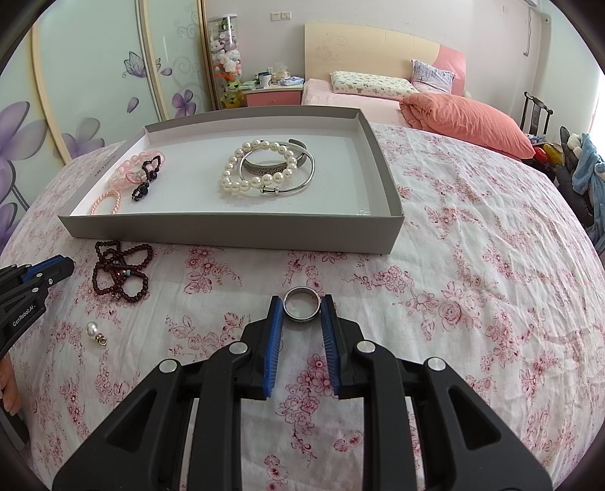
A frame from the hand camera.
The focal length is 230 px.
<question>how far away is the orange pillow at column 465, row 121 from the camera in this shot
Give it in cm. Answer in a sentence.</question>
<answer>In camera coordinates, the orange pillow at column 465, row 121 has a depth of 74.2 cm.</answer>
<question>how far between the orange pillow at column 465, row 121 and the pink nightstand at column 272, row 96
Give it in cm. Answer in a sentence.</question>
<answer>As the crow flies, the orange pillow at column 465, row 121 to the pink nightstand at column 272, row 96 is 139.0 cm.</answer>
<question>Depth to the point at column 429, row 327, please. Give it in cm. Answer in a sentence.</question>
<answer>In camera coordinates, the point at column 429, row 327 has a depth of 11.6 cm.</answer>
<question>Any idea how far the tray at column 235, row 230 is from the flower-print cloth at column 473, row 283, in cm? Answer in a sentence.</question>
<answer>The 3D distance between the tray at column 235, row 230 and the flower-print cloth at column 473, row 283 comes to 16.6 cm.</answer>
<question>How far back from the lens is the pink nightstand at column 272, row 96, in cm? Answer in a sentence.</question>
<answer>Relative to the camera, the pink nightstand at column 272, row 96 sits at a depth of 154.6 cm.</answer>
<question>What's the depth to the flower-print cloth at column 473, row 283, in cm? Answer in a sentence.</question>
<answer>The flower-print cloth at column 473, row 283 appears at a camera distance of 13.2 cm.</answer>
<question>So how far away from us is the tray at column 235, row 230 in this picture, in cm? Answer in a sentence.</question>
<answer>The tray at column 235, row 230 is at a depth of 13.9 cm.</answer>
